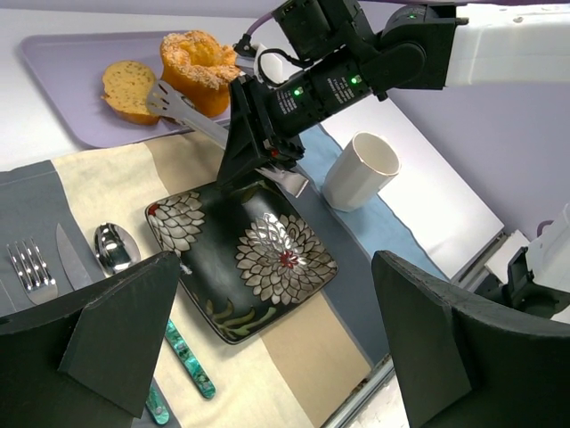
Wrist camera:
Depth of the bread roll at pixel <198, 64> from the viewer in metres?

0.523 metres.

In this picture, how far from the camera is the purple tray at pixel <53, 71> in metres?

0.480 metres.

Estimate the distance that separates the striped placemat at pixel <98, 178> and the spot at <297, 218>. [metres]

0.256 metres.

